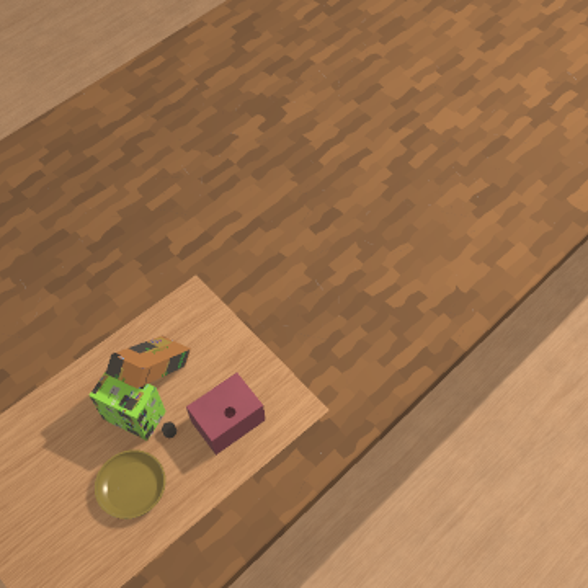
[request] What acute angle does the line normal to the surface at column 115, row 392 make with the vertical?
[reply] 0 deg
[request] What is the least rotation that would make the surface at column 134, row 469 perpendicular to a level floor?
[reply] 87 deg
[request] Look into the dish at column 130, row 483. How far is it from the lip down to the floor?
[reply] 0.011 m
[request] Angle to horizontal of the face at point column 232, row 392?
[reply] 0 deg
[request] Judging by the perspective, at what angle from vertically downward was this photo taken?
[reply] 31 deg
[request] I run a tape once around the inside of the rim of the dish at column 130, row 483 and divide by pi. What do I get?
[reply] 0.080 m
